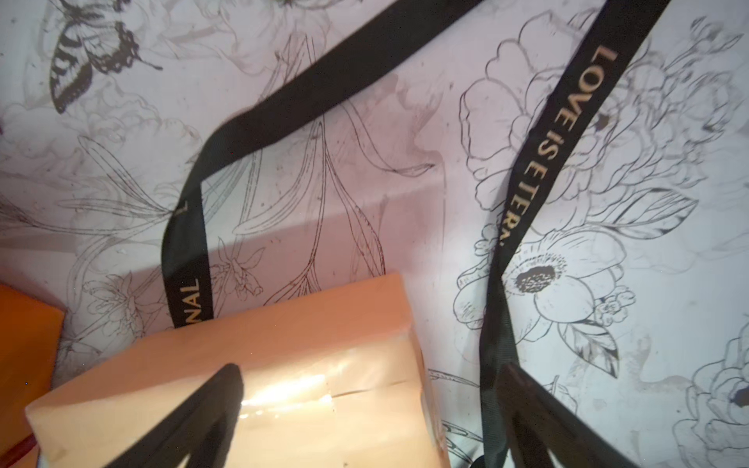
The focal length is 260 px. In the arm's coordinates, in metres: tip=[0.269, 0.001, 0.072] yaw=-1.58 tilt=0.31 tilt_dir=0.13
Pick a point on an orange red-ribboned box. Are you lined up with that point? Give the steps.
Orange red-ribboned box: at (326, 353)
Spot straight below the gripper: (370, 367)
Error right in the picture ~ -0.017 m
Error up in the picture ~ 0.005 m
Picture right, in the arm's axes = (cos(yaw), sin(yaw)) = (cos(-1.58), sin(-1.58)) = (-0.009, -1.000)
Picture up, in the arm's axes = (-sin(yaw), cos(yaw)) = (1.000, -0.009)
Move = error right * picture right + error up * picture up = -0.017 * (-0.009, -1.000) + 0.005 * (1.000, -0.009) = (0.005, 0.017) m
Target = tip + move = (0.269, 0.001) + (0.005, 0.017) = (0.274, 0.018) m
Distance to move = sqrt(0.005**2 + 0.017**2) = 0.018 m
Lined up (within 0.02 m)? 0.018 < 0.02, so yes
